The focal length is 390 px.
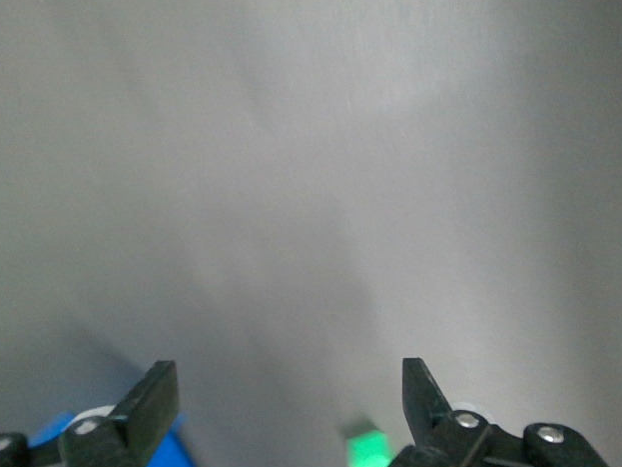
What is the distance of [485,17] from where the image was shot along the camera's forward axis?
30.6 cm

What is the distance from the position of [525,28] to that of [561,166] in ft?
0.380

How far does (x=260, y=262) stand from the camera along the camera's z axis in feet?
1.208

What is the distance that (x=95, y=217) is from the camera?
37.3 centimetres

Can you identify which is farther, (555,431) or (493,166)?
(493,166)

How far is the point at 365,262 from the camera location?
1.175ft

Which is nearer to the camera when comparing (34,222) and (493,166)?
(493,166)

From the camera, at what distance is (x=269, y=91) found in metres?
0.335

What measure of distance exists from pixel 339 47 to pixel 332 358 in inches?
11.24

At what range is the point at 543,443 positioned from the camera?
9.2 cm

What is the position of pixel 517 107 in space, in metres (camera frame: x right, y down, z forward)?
(0.172, -0.104, 0.318)

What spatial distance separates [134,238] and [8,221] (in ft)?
0.424

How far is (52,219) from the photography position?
0.378 metres

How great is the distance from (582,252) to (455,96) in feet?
0.586

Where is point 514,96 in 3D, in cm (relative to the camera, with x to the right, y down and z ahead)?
(16.8, -11.3, 31.6)

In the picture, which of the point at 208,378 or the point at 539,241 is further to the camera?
the point at 208,378

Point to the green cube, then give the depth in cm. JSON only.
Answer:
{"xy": [364, 451], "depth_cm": 39.2}

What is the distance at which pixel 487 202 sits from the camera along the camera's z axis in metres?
0.337
